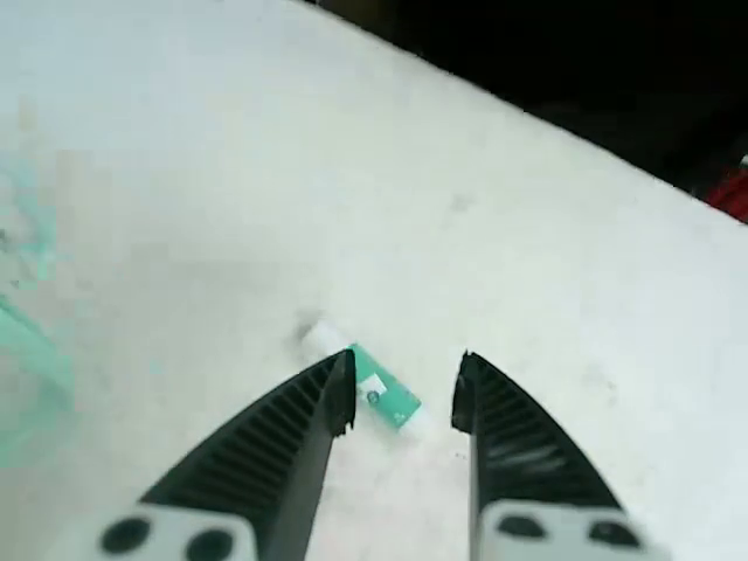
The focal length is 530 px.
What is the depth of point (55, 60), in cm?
34.2
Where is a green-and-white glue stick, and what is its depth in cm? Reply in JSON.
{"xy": [401, 409], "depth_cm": 27.0}
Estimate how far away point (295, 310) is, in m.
0.296
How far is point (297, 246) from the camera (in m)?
0.313
